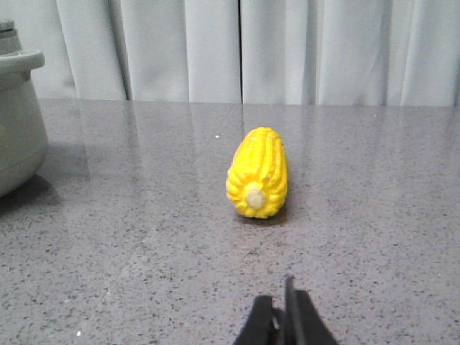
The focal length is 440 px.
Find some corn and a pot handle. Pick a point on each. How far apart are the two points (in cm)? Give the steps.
Corn: at (256, 185), depth ≈ 33.4 cm
Pot handle: at (20, 60), depth ≈ 32.3 cm
Offset across the image ≈ 19.2 cm
Depth offset = 33.4 - 32.3 = 1.1 cm
Straight-line distance = sqrt(offset across the image^2 + depth offset^2) = sqrt(19.2^2 + 1.1^2) = 19.2 cm
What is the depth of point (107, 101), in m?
0.757
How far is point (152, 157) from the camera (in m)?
0.502
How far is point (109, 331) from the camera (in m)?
0.241
